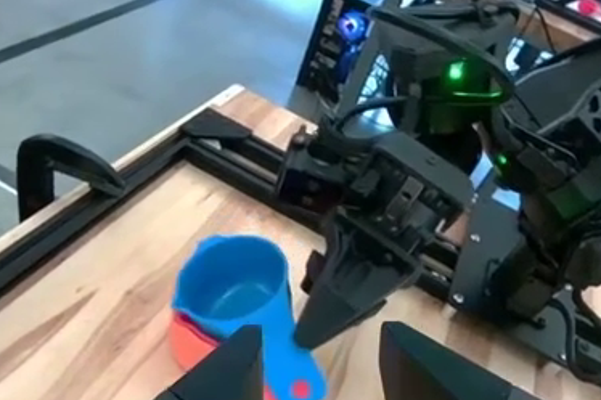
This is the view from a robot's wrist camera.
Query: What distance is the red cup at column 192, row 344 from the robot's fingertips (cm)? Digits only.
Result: 26.4
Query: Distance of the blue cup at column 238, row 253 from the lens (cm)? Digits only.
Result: 37.5
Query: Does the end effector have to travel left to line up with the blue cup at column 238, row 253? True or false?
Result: True.
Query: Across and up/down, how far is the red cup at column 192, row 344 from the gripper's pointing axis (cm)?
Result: 6.7 left, then 12.5 down
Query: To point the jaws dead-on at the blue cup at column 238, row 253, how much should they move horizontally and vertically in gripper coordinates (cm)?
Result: 3.6 left, then 7.0 down
